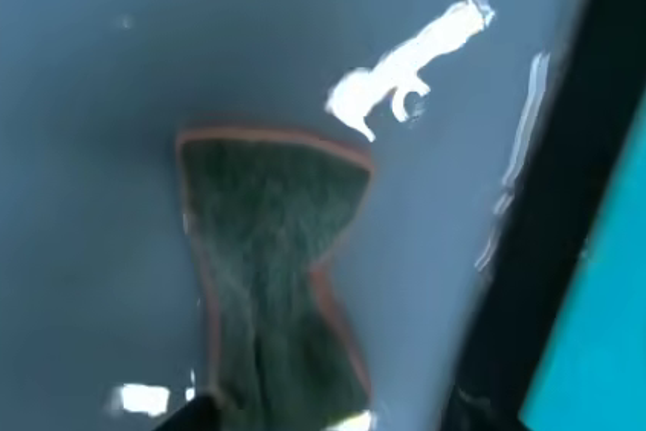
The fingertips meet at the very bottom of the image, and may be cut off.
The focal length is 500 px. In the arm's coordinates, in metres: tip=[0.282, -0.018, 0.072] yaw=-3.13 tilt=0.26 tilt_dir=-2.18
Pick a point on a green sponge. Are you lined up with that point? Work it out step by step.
Green sponge: at (268, 300)
Spot straight below the gripper: (313, 315)
Gap right in the image ≈ -0.013 m
Gap up in the image ≈ 0.006 m
Image right, in the arm's axes = (cos(yaw), sin(yaw)) = (cos(-3.13), sin(-3.13)) = (-1.000, -0.012)
Image up, in the arm's axes = (-sin(yaw), cos(yaw)) = (0.012, -1.000)
Move = gap right × image right + gap up × image up = -0.013 × (-1.000, -0.012) + 0.006 × (0.012, -1.000) = (0.013, -0.006) m
New position = tip + move = (0.282, -0.018) + (0.013, -0.006) = (0.295, -0.024) m
Distance to move = √(0.013² + (-0.006)²) = 0.014 m
Lined up (within 0.02 m)? 0.014 < 0.02, so yes
